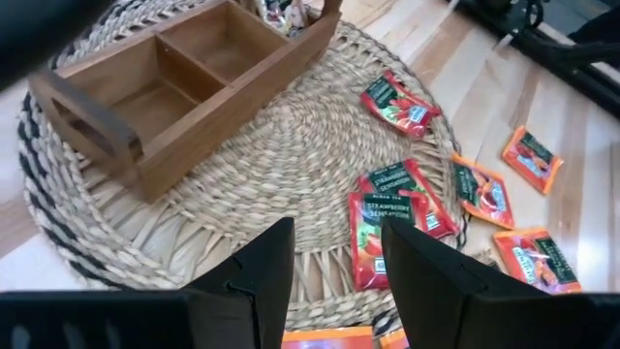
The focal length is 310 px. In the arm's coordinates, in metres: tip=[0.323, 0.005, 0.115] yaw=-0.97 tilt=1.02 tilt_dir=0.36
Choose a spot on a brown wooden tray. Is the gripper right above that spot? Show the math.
Brown wooden tray: at (151, 101)
Spot straight below the gripper: (265, 306)
Offset right in the image: about -0.102 m
Offset up in the image: about 0.134 m
Image right, in the arm's axes = (cos(yaw), sin(yaw)) = (cos(-0.97), sin(-0.97)) = (0.565, -0.825)
Image up, in the arm's axes = (-sin(yaw), cos(yaw)) = (0.825, 0.565)
Move = offset right * image right + offset up * image up = -0.102 * (0.565, -0.825) + 0.134 * (0.825, 0.565) = (0.053, 0.160) m
Target = tip + move = (0.323, 0.005) + (0.053, 0.160) = (0.376, 0.165) m
Distance to move = sqrt(0.053^2 + 0.160^2) = 0.169 m
Lined up (within 0.02 m)? 0.169 >= 0.02, so no
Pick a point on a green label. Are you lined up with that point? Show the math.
Green label: at (547, 247)
Spot straight below the gripper: (265, 306)
Offset right in the image: about 0.269 m
Offset up in the image: about 0.073 m
Image right, in the arm's axes = (cos(yaw), sin(yaw)) = (cos(-0.97), sin(-0.97)) = (0.565, -0.825)
Image up, in the arm's axes = (-sin(yaw), cos(yaw)) = (0.825, 0.565)
Move = offset right * image right + offset up * image up = 0.269 * (0.565, -0.825) + 0.073 * (0.825, 0.565) = (0.212, -0.181) m
Target = tip + move = (0.323, 0.005) + (0.212, -0.181) = (0.535, -0.176) m
Distance to move = sqrt(0.212^2 + (-0.181)^2) = 0.279 m
Lined up (within 0.02 m)? 0.279 >= 0.02, so no
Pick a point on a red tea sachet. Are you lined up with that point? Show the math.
Red tea sachet: at (390, 101)
Spot straight below the gripper: (265, 306)
Offset right in the image: about 0.109 m
Offset up in the image: about 0.209 m
Image right, in the arm's axes = (cos(yaw), sin(yaw)) = (cos(-0.97), sin(-0.97)) = (0.565, -0.825)
Image up, in the arm's axes = (-sin(yaw), cos(yaw)) = (0.825, 0.565)
Move = offset right * image right + offset up * image up = 0.109 * (0.565, -0.825) + 0.209 * (0.825, 0.565) = (0.234, 0.028) m
Target = tip + move = (0.323, 0.005) + (0.234, 0.028) = (0.557, 0.033) m
Distance to move = sqrt(0.234^2 + 0.028^2) = 0.236 m
Lined up (within 0.02 m)? 0.236 >= 0.02, so no
